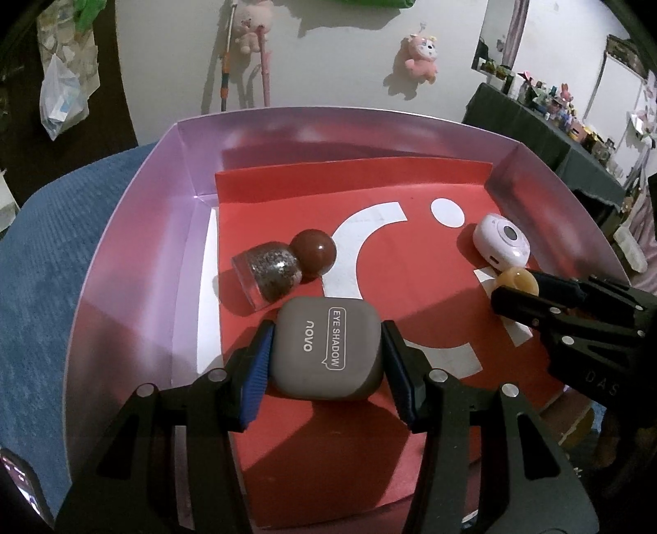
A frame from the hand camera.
grip width for the grey eyeshadow case: 45 mm.
the grey eyeshadow case distance from viewpoint: 102 mm.
